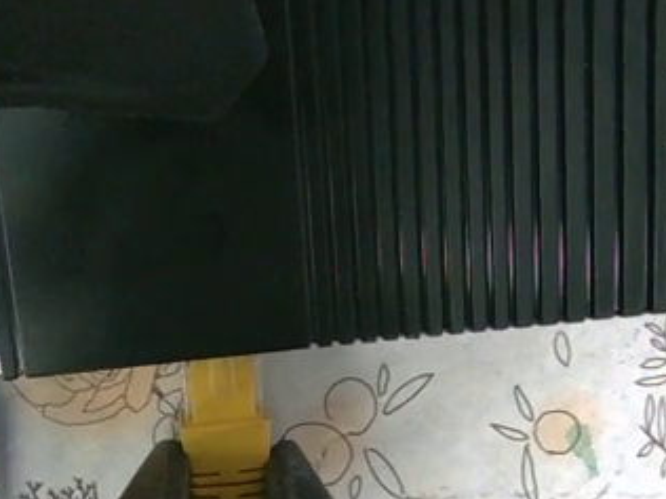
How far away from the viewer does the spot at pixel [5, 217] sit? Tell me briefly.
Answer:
About 113 millimetres from the camera.
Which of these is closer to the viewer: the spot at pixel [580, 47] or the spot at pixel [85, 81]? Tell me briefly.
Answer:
The nearer one is the spot at pixel [85, 81].
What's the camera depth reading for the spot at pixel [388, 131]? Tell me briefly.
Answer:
122 millimetres or so.
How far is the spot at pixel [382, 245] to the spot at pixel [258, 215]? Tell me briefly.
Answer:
That's roughly 17 millimetres.
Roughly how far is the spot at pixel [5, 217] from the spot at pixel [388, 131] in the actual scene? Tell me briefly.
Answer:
Around 51 millimetres.
